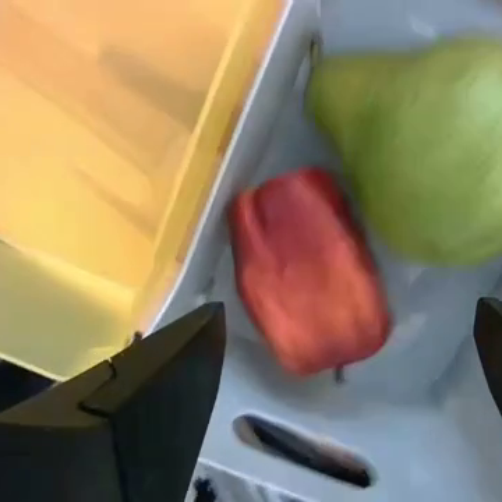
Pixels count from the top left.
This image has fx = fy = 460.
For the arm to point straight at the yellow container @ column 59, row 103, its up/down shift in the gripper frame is 4.5 centimetres up.
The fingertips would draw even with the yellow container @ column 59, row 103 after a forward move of 11.2 centimetres.
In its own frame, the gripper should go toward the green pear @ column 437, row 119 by 2.6 centimetres to the right and 4.4 centimetres up.
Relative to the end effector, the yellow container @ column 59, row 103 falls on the left.
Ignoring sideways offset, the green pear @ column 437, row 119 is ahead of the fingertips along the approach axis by 4.9 centimetres.
